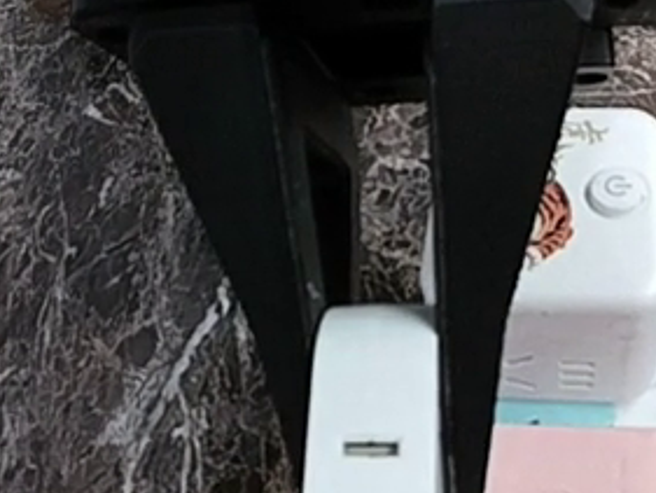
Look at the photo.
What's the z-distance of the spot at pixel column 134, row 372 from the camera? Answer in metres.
0.284 meters
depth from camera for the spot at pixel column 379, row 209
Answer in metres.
0.297 meters
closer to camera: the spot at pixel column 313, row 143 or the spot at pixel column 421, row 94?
the spot at pixel column 313, row 143
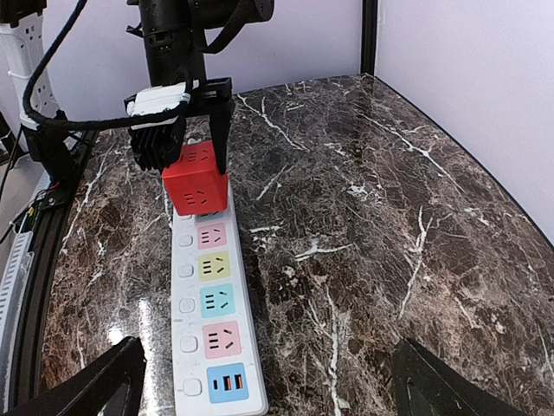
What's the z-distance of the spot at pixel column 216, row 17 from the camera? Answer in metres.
0.212 meters
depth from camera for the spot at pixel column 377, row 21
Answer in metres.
0.625 meters
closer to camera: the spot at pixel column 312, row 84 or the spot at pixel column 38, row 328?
the spot at pixel column 38, row 328
